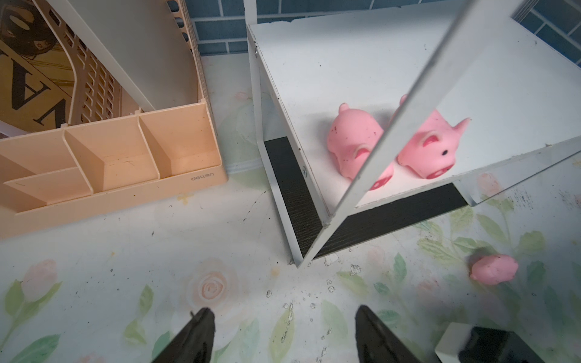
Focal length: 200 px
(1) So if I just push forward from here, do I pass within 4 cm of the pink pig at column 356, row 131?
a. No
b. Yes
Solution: a
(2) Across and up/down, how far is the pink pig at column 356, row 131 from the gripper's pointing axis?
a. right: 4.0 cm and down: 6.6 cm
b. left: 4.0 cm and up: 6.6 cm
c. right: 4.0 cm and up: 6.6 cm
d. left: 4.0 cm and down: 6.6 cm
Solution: c
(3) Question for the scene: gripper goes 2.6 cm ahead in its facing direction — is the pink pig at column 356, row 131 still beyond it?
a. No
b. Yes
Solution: b
